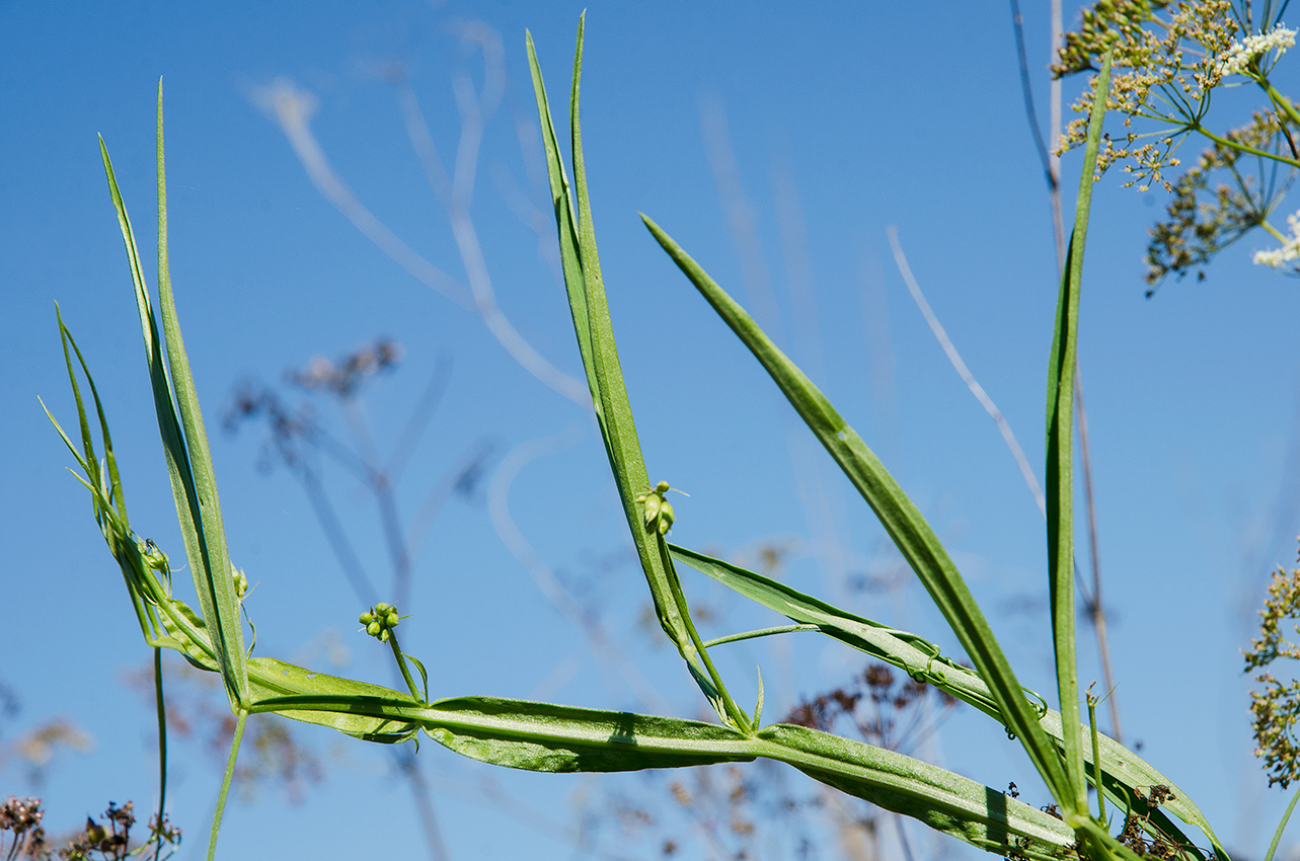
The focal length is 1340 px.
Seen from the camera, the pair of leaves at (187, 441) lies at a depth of 18.8cm.
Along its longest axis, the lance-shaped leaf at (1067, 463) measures 9.4cm.
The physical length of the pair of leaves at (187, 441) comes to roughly 8.7cm.
